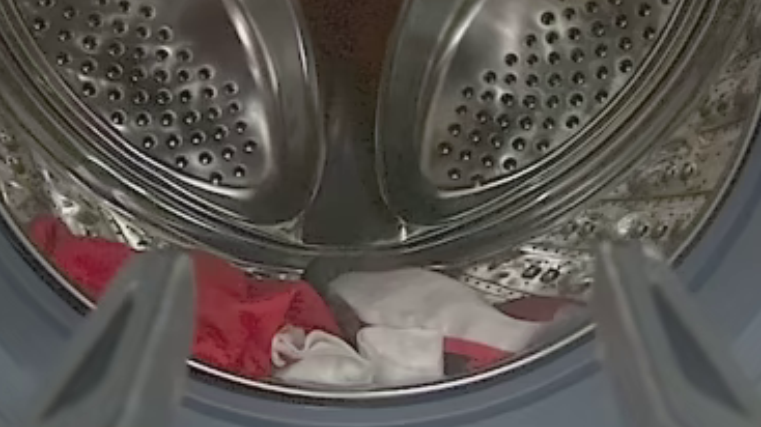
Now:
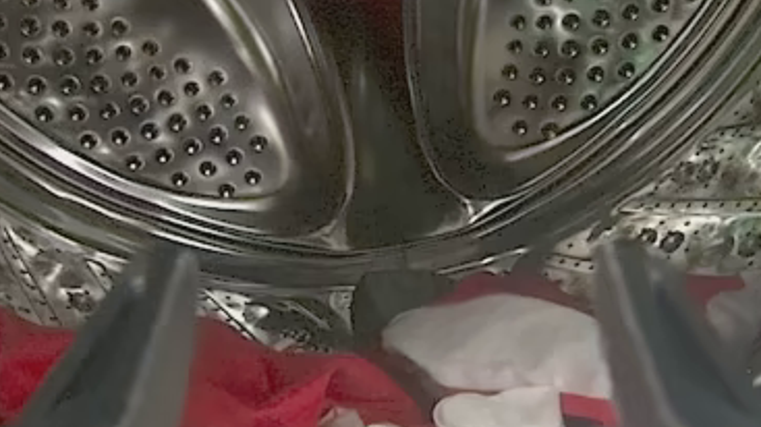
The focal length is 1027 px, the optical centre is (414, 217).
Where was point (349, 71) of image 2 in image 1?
[331, 104]
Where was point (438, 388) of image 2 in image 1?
[361, 321]
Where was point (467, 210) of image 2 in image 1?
[401, 230]
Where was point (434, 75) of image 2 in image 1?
[396, 120]
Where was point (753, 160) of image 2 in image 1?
[620, 227]
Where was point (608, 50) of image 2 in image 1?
[532, 127]
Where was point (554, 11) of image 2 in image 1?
[496, 89]
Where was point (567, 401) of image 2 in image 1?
[448, 341]
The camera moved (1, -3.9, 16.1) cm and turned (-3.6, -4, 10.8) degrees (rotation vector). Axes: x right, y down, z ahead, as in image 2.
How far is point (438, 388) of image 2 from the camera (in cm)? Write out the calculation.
In image 1: (361, 321)
Lens distortion: small
Without the rotation = (361, 321) rotated by (3.6, 4, -10.8) degrees = (447, 258)
Shift in y = 258 − 388 = -130 px
Pixels from centre = 258 − 217 = 41 px
Depth = (focal length × move down − pixels from centre × move ahead) ÷ shift = (1027 × (-3.9) − 41 × 16.1) ÷ (-130) = (-4005.3 − 660.1) ÷ (-130) = -4665.4 ÷ (-130) = 35.9 cm
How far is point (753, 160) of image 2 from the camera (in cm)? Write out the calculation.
In image 1: (620, 227)
Lens distortion: small
Without the rotation = (620, 227) rotated by (3.6, 4, -10.8) degrees = (688, 116)
Shift in x = 688 − 753 = -65 px
Pixels from centre = 688 − 414 = 274 px
Depth = (focal length × move right − pixels from centre × move ahead) ÷ shift = (1027 × 1 − 274 × 16.1) ÷ (-65) = (1027 − 4411.4) ÷ (-65) = -3384.4 ÷ (-65) = 52.1 cm
